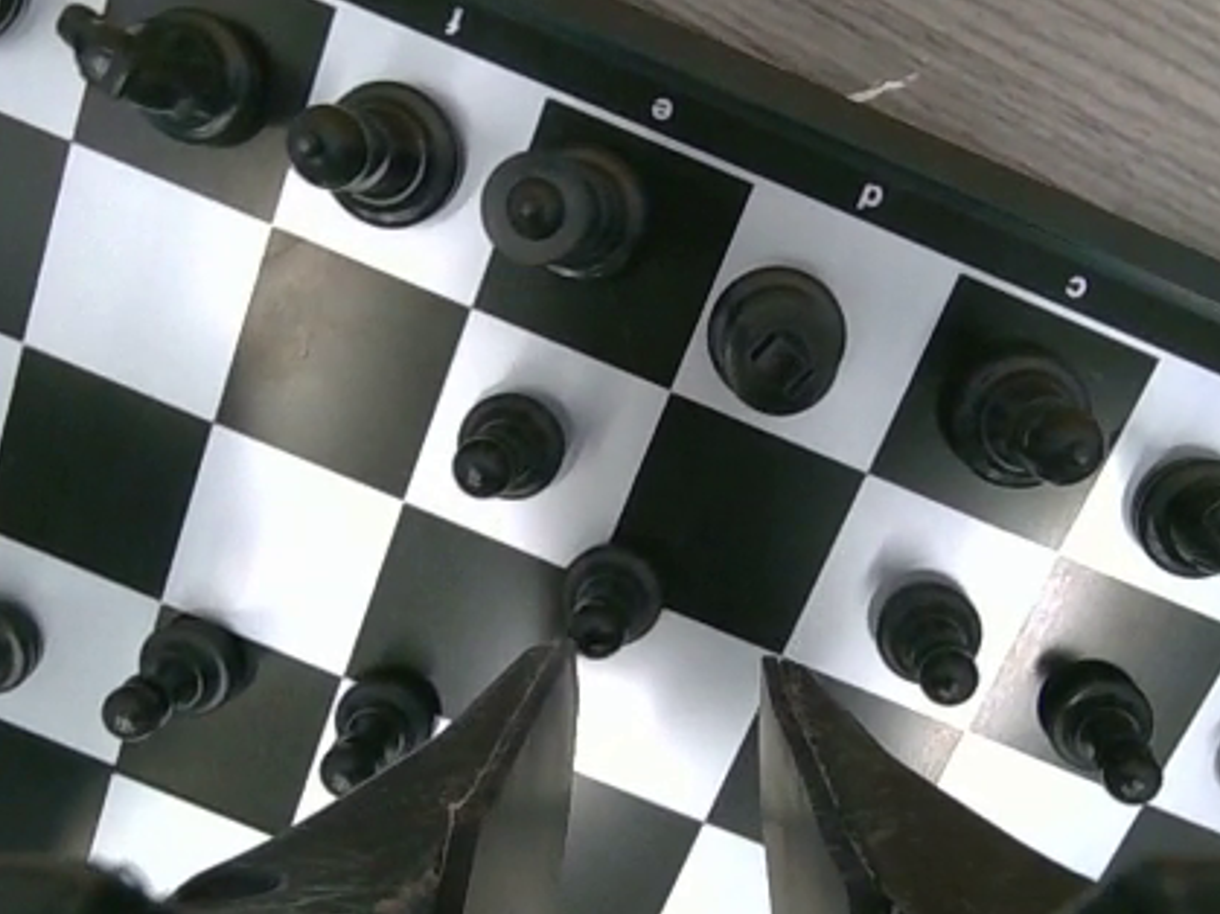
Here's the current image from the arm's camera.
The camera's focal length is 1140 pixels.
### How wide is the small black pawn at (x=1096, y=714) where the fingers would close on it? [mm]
About 15 millimeters.

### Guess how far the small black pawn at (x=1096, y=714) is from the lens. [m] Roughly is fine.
About 0.17 meters.

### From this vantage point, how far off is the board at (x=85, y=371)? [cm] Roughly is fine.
About 17 centimeters.

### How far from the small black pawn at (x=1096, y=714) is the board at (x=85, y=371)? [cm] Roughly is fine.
About 16 centimeters.

